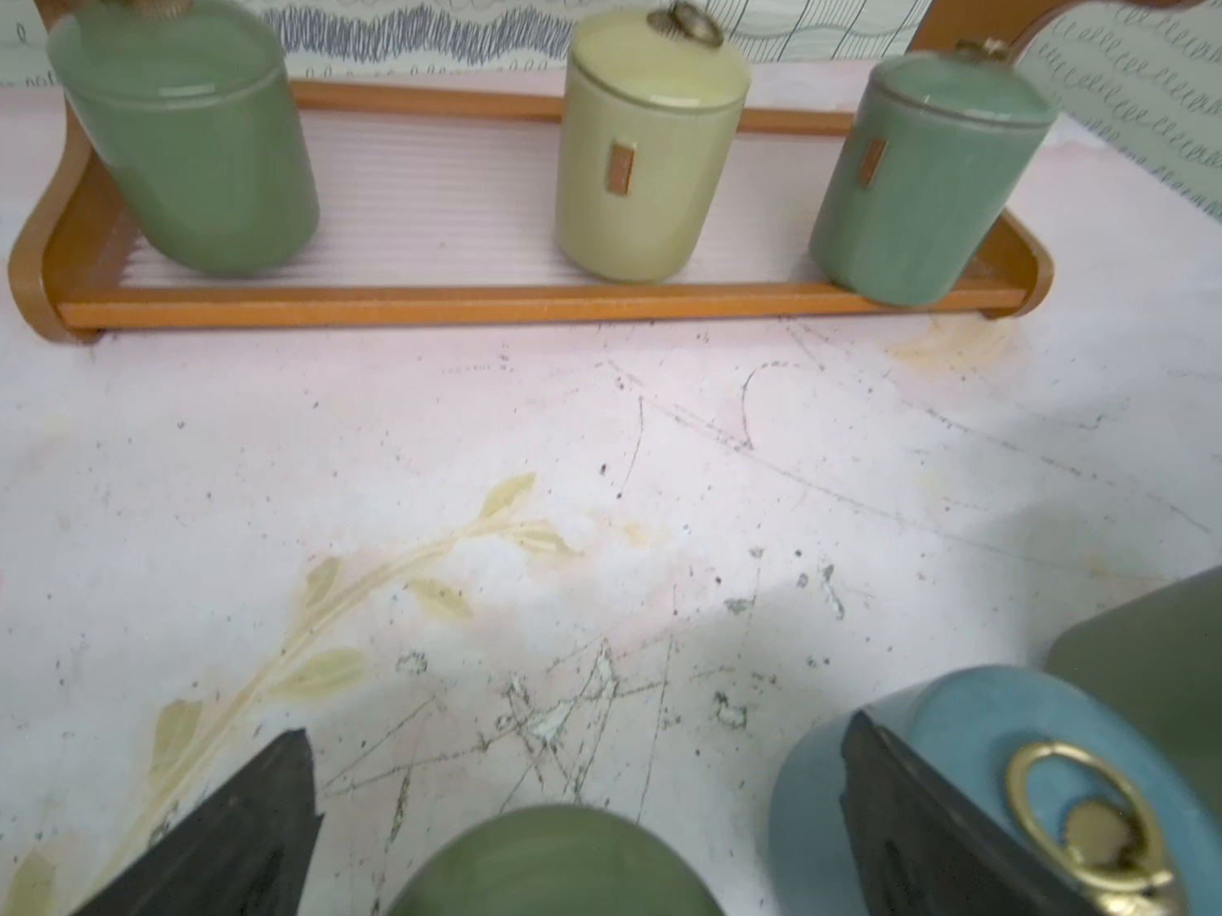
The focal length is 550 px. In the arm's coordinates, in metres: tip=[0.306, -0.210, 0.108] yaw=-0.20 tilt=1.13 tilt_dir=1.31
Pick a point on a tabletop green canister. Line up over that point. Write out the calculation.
Tabletop green canister: pixel (539, 880)
Where the gripper would land: (570, 782)
Gap right in the picture ≈ -0.005 m
Gap up in the picture ≈ -0.015 m
Picture right, in the arm's axes = (cos(yaw), sin(yaw)) = (cos(-0.20), sin(-0.20)) = (0.980, -0.199)
Picture up, in the arm's axes = (-sin(yaw), cos(yaw)) = (0.199, 0.980)
Move = gap right * picture right + gap up * picture up = -0.005 * (0.980, -0.199) + (-0.015) * (0.199, 0.980) = (-0.008, -0.014) m
Goal = tip + move = (0.306, -0.210) + (-0.008, -0.014) = (0.298, -0.224) m
Length of the move = sqrt((-0.008)^2 + (-0.014)^2) = 0.016 m
Already lined up (within 0.02 m)? 0.016 < 0.02, so yes
